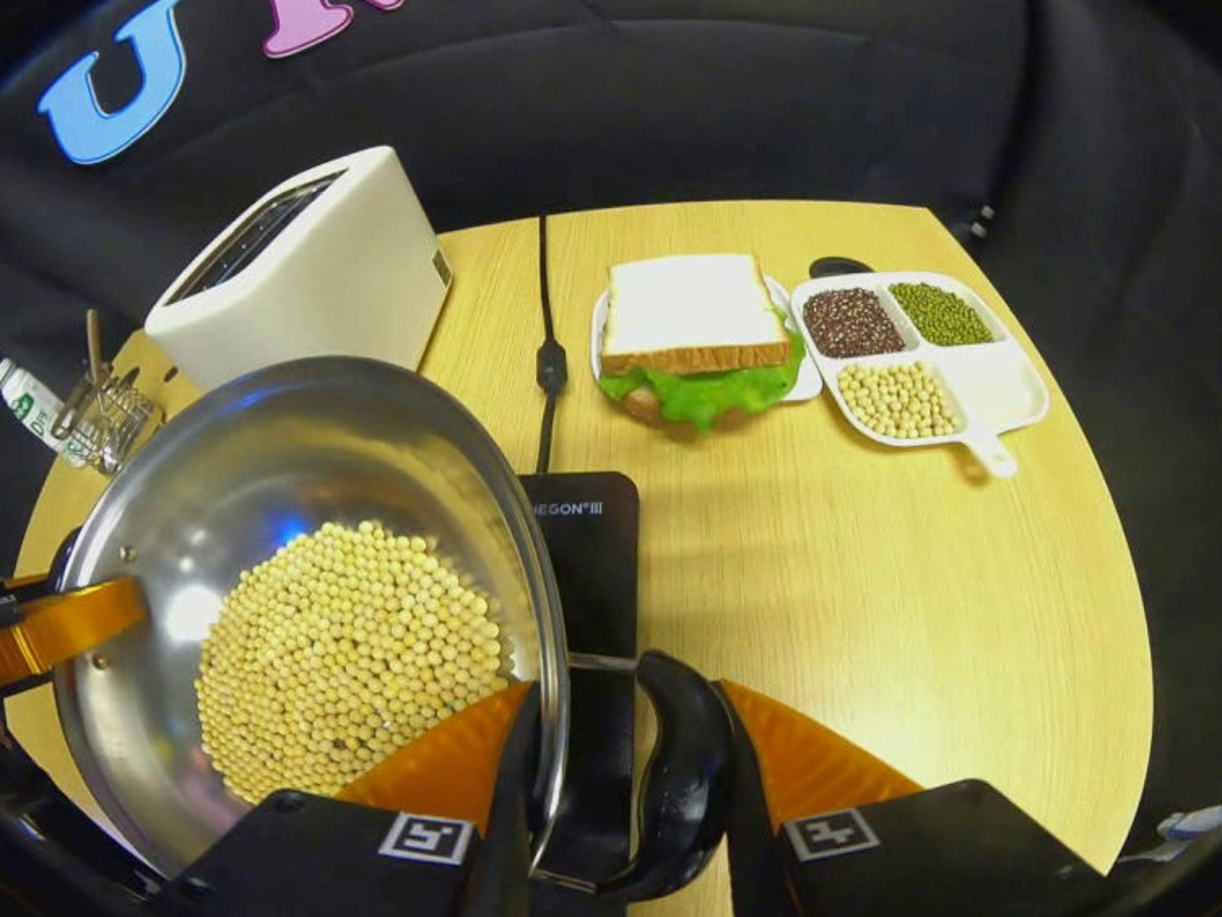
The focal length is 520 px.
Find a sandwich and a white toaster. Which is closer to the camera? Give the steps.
Sandwich: pixel (702, 350), depth: about 26.8 cm
White toaster: pixel (319, 282), depth: about 24.3 cm
Compare the depths: 24.3 < 26.8
Answer: white toaster
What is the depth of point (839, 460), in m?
0.272
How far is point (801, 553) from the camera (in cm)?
24.5
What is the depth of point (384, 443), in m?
0.192
